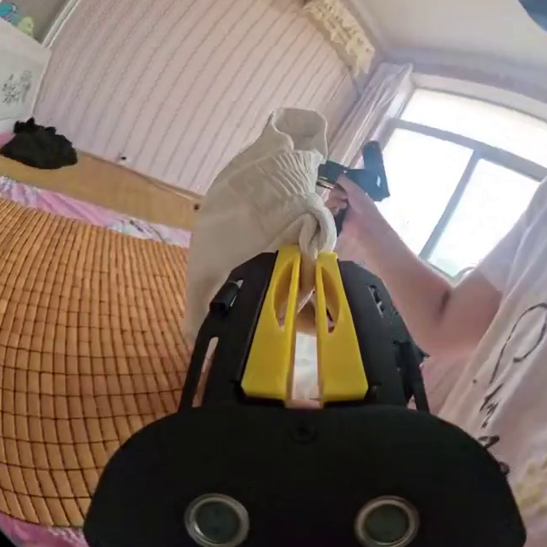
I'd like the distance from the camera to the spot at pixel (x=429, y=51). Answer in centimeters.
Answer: The depth is 153.5 cm.
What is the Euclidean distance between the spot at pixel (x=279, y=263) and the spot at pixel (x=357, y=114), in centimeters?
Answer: The distance is about 282.1 cm.
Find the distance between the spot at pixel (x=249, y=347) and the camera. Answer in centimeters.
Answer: Looks like 7.7 cm.
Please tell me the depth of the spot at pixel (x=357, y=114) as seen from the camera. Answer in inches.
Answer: Its depth is about 84.2 in.
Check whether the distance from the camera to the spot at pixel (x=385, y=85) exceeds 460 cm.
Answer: no
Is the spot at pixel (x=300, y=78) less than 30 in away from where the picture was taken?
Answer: no
